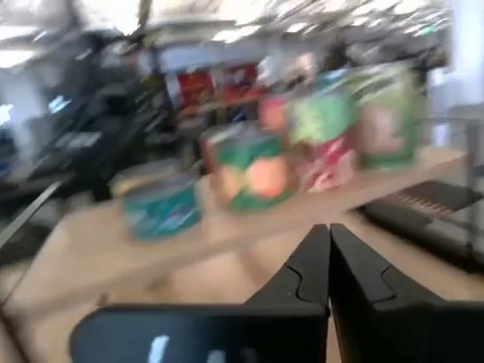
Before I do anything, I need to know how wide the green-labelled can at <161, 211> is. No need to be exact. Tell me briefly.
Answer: About 2 inches across.
